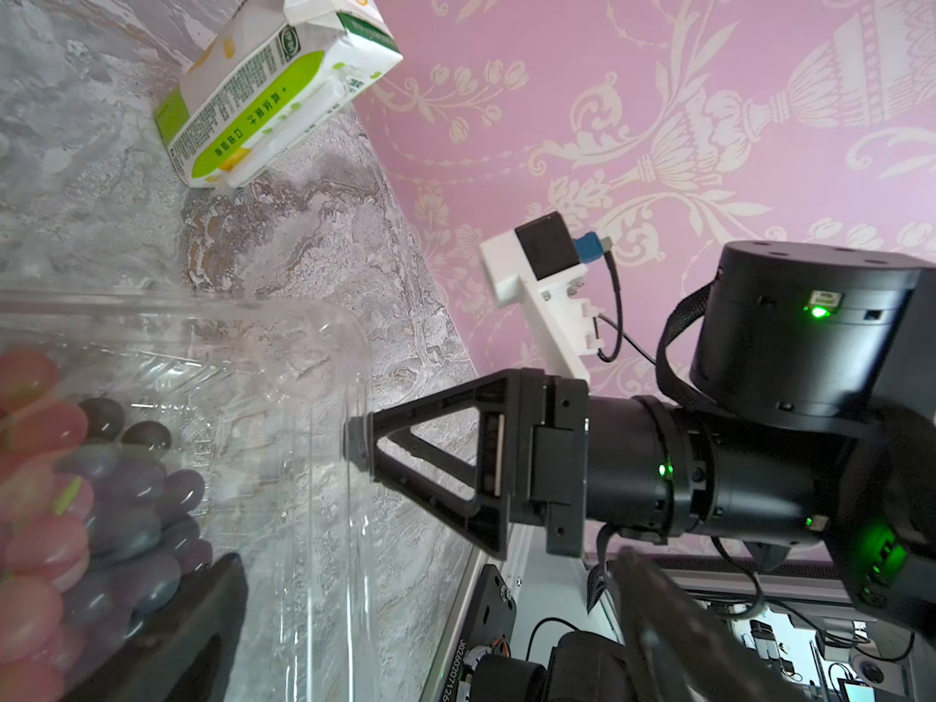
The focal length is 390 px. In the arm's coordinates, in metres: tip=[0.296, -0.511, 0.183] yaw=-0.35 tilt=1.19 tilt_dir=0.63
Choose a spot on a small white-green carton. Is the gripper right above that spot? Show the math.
Small white-green carton: pixel (297, 54)
Where the gripper would land: (140, 550)
Offset right in the picture ≈ -0.032 m (measured in the arm's xy plane; from this camera angle, the point appears right of the landing spot)
Offset up in the picture ≈ 0.186 m
Picture right, in the arm's axes = (cos(yaw), sin(yaw)) = (cos(-0.35), sin(-0.35)) = (0.939, -0.343)
Picture up, in the arm's axes = (-sin(yaw), cos(yaw)) = (0.343, 0.939)
Move = offset right · picture right + offset up · picture up = -0.032 · (0.939, -0.343) + 0.186 · (0.343, 0.939) = (0.034, 0.186) m
Target = tip + move = (0.296, -0.511) + (0.034, 0.186) = (0.330, -0.325) m
Distance to move = √(0.034² + 0.186²) = 0.189 m
Lined up (within 0.02 m)? 0.189 ≥ 0.02, so no
